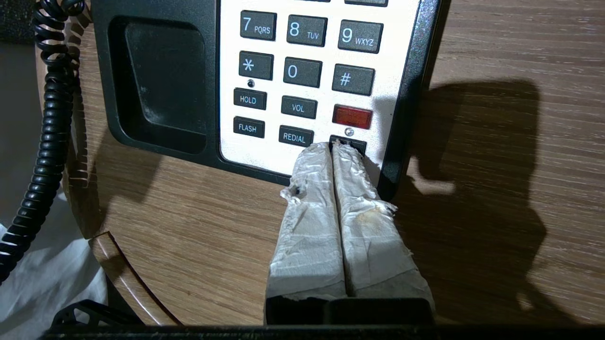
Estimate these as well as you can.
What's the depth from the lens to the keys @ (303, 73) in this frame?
Maybe 4.4 inches.
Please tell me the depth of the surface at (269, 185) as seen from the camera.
It's about 6.7 inches away.
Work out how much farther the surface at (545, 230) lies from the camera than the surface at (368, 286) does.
by 2.5 inches
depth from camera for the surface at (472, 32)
Depth: 4.9 inches.
